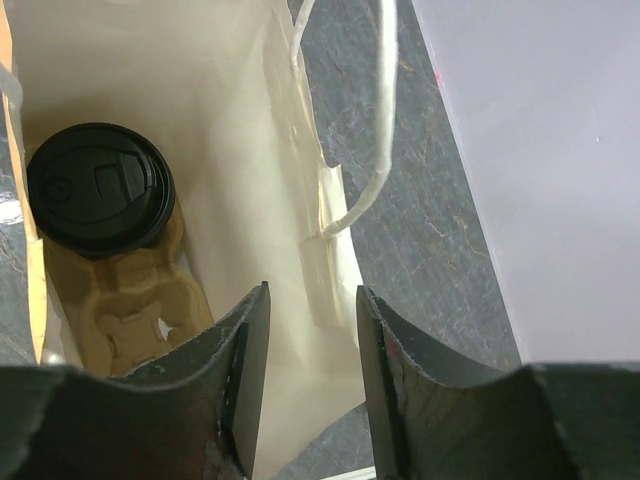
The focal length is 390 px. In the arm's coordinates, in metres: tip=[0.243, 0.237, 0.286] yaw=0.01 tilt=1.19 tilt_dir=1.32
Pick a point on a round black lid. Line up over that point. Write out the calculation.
Round black lid: pixel (101, 184)
Where the gripper would land: (162, 323)
Offset right in the picture ≈ -0.069 m
Offset up in the picture ≈ 0.086 m
Picture right, in the arm's axes = (cos(yaw), sin(yaw)) = (cos(0.01), sin(0.01)) = (1.000, 0.010)
Picture up, in the arm's axes = (-sin(yaw), cos(yaw)) = (-0.010, 1.000)
Move = offset right × picture right + offset up × picture up = -0.069 × (1.000, 0.010) + 0.086 × (-0.010, 1.000) = (-0.070, 0.085) m
Target = tip + move = (0.243, 0.237) + (-0.070, 0.085) = (0.173, 0.322) m
Distance to move = √((-0.070)² + 0.085²) = 0.110 m
Lined up before the move (within 0.02 m)? 0.110 ≥ 0.02, so no
